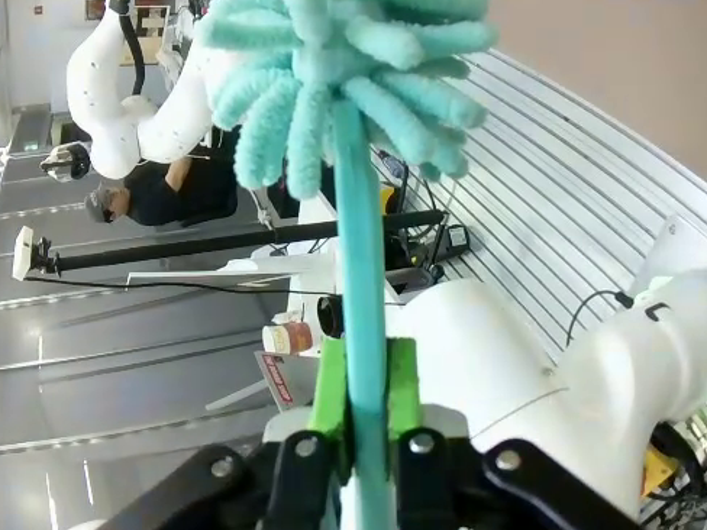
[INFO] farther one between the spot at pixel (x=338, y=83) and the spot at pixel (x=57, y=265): spot at pixel (x=57, y=265)
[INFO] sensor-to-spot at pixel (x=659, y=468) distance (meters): 0.506
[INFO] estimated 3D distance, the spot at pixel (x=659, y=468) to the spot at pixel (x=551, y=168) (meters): 0.439
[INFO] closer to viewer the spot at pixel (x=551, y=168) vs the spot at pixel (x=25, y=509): spot at pixel (x=551, y=168)
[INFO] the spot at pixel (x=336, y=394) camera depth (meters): 0.120
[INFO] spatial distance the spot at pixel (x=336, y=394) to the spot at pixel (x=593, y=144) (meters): 0.643
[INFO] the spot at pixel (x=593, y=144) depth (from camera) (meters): 0.640
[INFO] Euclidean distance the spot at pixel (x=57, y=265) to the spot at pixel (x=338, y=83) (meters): 0.579
